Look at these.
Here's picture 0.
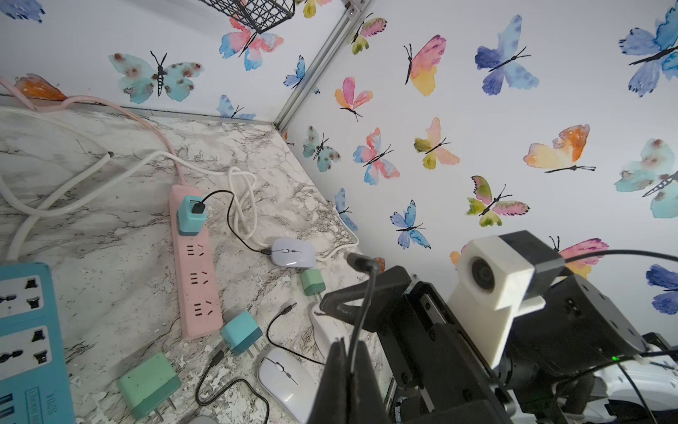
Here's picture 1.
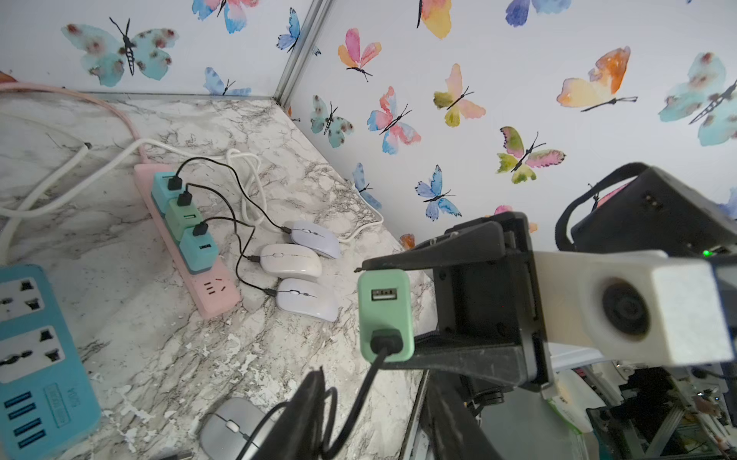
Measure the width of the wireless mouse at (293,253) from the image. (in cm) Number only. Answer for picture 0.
6.0
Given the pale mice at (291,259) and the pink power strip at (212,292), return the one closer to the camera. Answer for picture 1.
pink power strip
